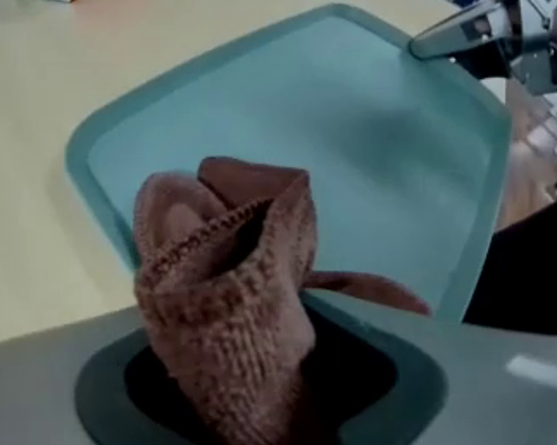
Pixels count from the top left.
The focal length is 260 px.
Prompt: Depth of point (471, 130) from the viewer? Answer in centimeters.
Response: 20.9 cm

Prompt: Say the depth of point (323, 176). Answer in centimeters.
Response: 16.4 cm

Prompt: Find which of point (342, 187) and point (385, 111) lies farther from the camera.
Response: Point (385, 111)

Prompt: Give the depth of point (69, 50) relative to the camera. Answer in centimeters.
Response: 17.1 cm

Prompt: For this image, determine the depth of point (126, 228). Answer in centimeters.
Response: 13.1 cm

